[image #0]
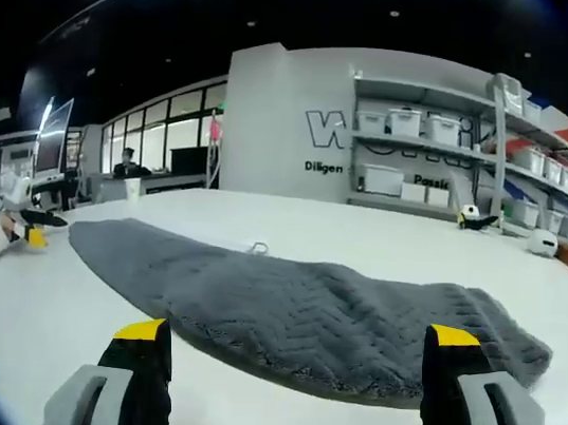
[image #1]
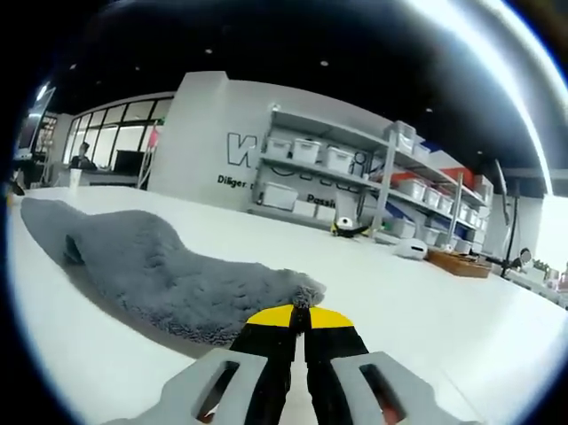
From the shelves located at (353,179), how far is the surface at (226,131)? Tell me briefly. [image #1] Straight line: 1866 millimeters.
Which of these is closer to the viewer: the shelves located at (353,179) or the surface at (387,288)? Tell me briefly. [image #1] The surface at (387,288), I think.
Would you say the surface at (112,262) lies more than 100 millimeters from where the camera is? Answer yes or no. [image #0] Yes.
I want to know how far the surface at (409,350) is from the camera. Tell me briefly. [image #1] I'd say 135 millimeters.
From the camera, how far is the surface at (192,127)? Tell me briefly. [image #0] Roughly 3752 millimeters.
